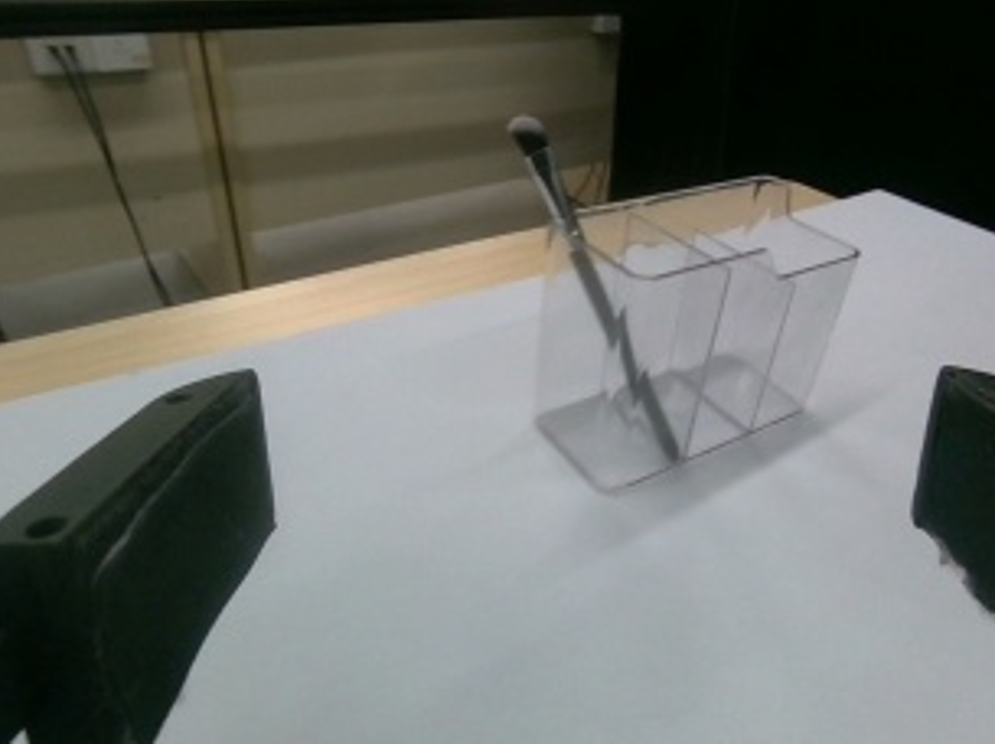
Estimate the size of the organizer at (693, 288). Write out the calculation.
True size ~ 13.2 cm
Edges: (540, 359), (839, 303)
Size in the image = sqrt((839 - 540)**2 + (359 - 303)**2) = 304 px
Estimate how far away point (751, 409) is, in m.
0.315
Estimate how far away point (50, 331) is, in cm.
152.3
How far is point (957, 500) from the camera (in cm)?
8.7
